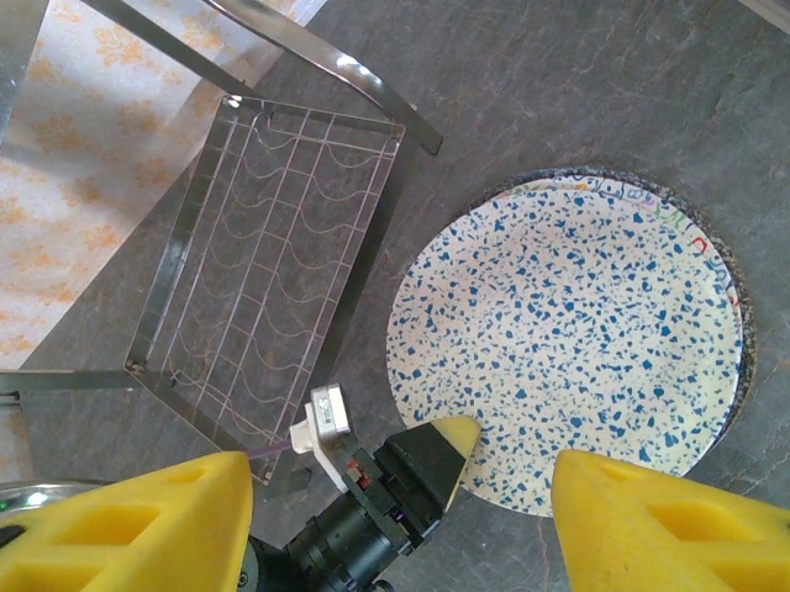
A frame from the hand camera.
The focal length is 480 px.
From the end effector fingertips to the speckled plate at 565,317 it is 308mm.
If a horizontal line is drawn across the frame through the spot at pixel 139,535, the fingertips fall above it.
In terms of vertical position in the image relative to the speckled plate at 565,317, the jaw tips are further down.
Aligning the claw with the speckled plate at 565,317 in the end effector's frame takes 128mm right and 108mm down.
